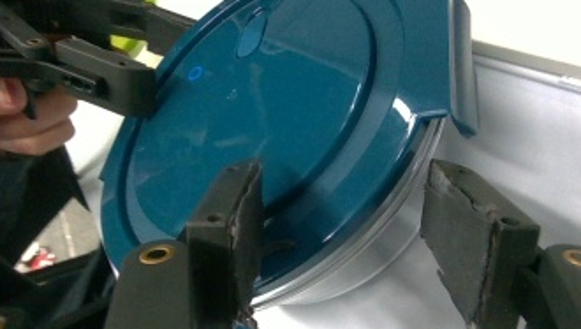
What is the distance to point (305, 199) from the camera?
9.2 centimetres

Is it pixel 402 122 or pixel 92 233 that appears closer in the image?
pixel 402 122

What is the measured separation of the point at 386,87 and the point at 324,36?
0.037 meters

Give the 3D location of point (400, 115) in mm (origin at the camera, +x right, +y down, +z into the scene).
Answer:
(25, -11, 85)

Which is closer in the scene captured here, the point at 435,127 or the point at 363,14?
the point at 435,127

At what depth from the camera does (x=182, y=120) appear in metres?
0.165

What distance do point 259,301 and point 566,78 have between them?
5.51 inches

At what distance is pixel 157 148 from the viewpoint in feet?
0.544

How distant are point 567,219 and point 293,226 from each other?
0.099 meters

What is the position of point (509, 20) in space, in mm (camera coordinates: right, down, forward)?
(93, -61, 158)

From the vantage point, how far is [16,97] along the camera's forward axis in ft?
0.646

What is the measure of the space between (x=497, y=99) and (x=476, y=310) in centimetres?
11.5

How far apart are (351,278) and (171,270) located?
0.107 m

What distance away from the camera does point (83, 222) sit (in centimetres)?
163.5

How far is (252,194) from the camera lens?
8.5cm

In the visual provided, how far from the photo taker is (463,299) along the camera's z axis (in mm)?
79

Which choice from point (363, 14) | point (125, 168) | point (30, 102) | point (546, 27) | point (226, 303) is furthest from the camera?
point (30, 102)

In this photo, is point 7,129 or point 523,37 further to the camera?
point 7,129

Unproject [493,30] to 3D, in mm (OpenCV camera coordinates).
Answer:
(87, -57, 161)

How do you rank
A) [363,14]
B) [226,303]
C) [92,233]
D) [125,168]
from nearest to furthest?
[226,303] < [363,14] < [125,168] < [92,233]

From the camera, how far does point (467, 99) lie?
84 millimetres

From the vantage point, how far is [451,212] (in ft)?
0.275
